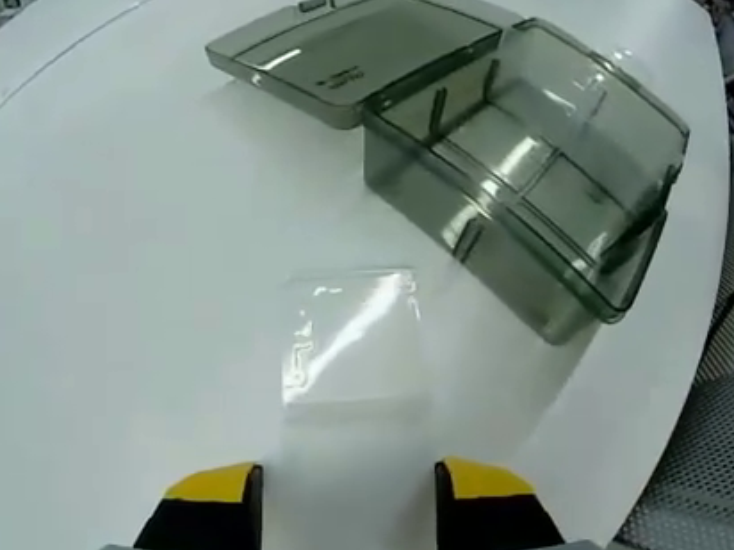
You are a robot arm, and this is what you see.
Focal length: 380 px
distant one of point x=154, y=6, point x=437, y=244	point x=154, y=6
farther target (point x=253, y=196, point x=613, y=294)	point x=253, y=196
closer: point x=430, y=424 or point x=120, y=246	point x=430, y=424
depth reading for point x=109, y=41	9.5 inches
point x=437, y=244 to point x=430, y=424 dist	2.9 inches
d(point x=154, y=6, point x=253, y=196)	12.7 inches
